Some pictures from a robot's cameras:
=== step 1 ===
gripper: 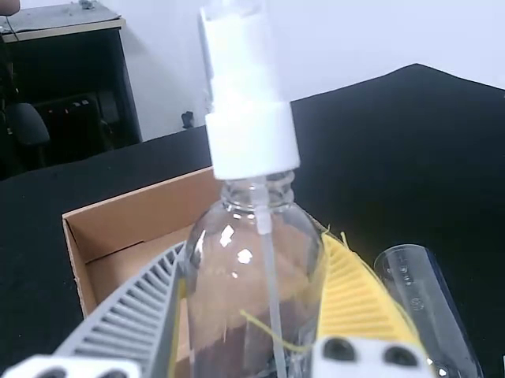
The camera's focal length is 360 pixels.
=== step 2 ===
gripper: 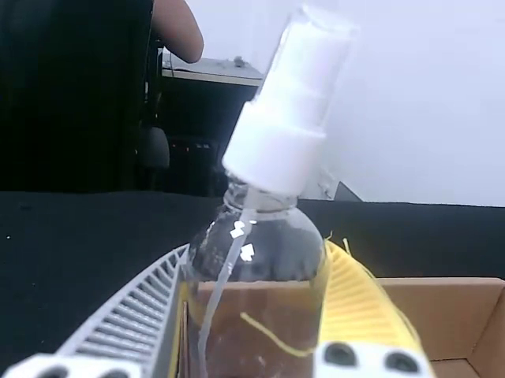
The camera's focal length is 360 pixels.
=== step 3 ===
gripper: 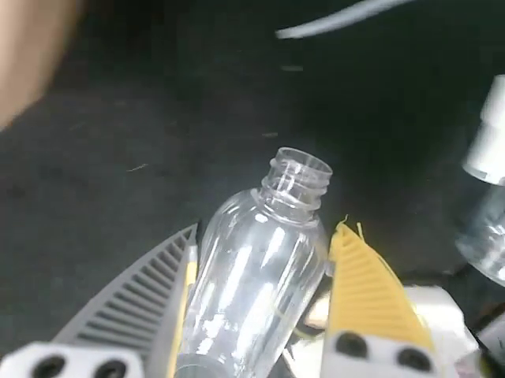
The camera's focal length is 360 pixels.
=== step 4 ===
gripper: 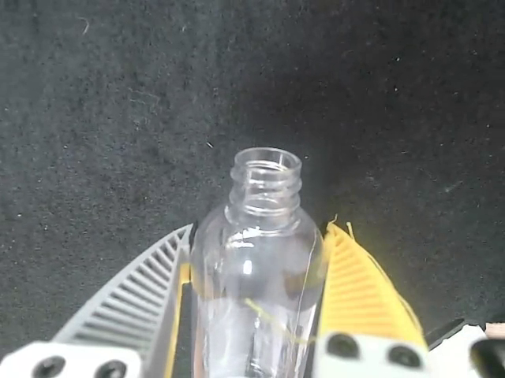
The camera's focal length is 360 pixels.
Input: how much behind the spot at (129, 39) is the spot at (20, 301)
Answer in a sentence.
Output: Taking the spot at (129, 39) as the reference, the spot at (20, 301) is farther away by 2.3in.
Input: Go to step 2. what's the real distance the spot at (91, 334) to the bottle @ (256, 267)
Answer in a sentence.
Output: The 3D distance between the spot at (91, 334) and the bottle @ (256, 267) comes to 1.6in.
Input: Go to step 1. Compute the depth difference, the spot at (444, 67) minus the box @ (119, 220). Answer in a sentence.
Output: The depth gap between the box @ (119, 220) and the farther spot at (444, 67) is 15.4in.
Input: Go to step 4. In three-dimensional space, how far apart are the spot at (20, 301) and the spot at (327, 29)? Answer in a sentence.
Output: The direct distance between the spot at (20, 301) and the spot at (327, 29) works out to 8.4in.
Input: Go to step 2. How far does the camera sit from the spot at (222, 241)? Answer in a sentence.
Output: From where the picture was taken, the spot at (222, 241) is about 3.9in away.
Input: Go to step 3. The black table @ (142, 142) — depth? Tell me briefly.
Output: Measured from the camera, the black table @ (142, 142) is 6.1in away.
